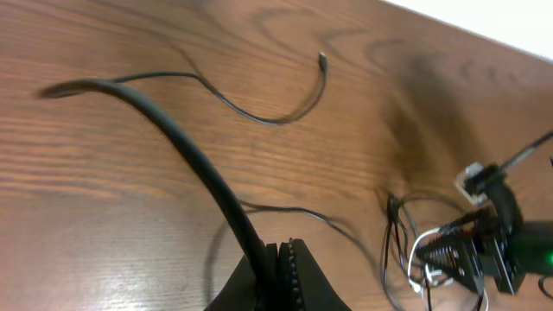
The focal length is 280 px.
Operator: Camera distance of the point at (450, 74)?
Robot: 21.9 inches.
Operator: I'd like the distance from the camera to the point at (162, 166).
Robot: Its depth is about 13.4 inches.
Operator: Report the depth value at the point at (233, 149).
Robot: About 14.8 inches from the camera.
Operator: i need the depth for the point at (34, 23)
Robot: 11.8 inches, roughly.
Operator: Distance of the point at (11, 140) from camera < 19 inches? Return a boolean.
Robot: true
